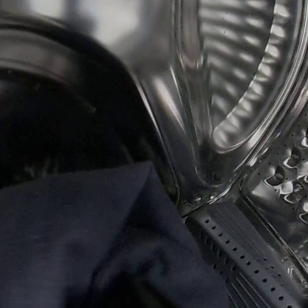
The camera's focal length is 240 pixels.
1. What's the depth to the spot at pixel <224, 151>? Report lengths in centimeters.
26.9
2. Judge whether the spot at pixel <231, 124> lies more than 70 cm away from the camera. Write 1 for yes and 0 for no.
0
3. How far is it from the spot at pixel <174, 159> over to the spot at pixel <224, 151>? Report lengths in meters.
0.067
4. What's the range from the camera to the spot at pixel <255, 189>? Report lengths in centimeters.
27.2
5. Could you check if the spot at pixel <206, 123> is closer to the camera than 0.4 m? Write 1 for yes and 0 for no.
1
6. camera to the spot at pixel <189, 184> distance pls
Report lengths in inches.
10.2
